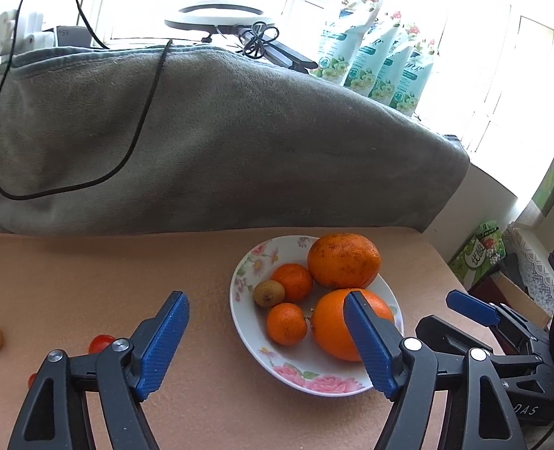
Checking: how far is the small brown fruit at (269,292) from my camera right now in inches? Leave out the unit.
8.1
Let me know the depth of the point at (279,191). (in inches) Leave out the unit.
10.2
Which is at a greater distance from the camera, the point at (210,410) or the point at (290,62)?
point at (290,62)
